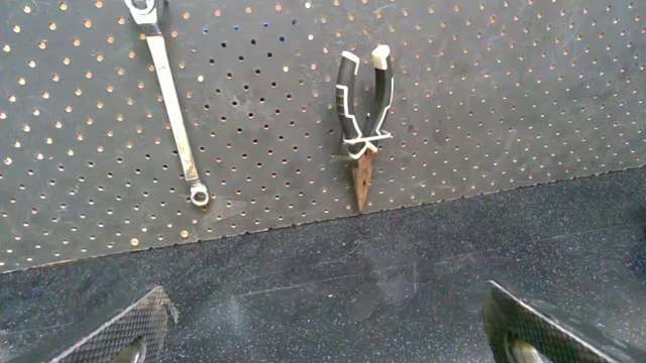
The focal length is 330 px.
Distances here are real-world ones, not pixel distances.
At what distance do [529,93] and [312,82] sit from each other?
23.9cm

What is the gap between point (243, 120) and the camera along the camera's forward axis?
31.5 cm

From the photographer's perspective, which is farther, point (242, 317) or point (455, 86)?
point (455, 86)

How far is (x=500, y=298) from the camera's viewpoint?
0.088 meters

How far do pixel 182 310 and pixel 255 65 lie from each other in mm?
225

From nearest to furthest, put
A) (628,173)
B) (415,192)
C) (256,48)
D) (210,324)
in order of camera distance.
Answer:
(210,324) < (256,48) < (415,192) < (628,173)

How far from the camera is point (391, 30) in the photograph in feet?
0.996

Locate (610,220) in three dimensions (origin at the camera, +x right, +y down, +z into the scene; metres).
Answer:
(0.311, 0.040, 0.343)

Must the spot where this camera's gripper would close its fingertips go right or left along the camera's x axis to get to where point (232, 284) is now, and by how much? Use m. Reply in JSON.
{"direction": "left", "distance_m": 0.077}

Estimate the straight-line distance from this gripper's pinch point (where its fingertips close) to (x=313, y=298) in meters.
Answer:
0.196

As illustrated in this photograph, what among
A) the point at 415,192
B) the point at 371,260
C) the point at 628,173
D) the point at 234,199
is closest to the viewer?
the point at 371,260

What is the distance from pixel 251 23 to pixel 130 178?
188 mm

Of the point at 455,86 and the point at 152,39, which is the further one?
the point at 455,86

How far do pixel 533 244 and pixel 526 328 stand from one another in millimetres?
294

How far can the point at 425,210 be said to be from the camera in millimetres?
380

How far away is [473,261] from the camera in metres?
0.305

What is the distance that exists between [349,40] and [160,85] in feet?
0.567

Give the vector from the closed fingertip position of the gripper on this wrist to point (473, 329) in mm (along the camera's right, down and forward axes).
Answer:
(119, 75, 150)

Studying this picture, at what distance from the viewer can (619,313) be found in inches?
9.84

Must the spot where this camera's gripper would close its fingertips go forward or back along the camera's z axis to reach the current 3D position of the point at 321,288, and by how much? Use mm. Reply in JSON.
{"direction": "forward", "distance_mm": 195}

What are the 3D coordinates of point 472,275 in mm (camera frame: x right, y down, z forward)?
(140, 83, 290)

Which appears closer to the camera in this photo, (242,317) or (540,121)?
(242,317)

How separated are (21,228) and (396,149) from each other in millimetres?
387

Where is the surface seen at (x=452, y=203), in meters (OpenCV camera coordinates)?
(0.162, 0.025, 0.388)

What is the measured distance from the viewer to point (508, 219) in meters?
0.355

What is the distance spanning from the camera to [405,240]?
1.112ft

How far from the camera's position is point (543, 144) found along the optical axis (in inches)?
15.03
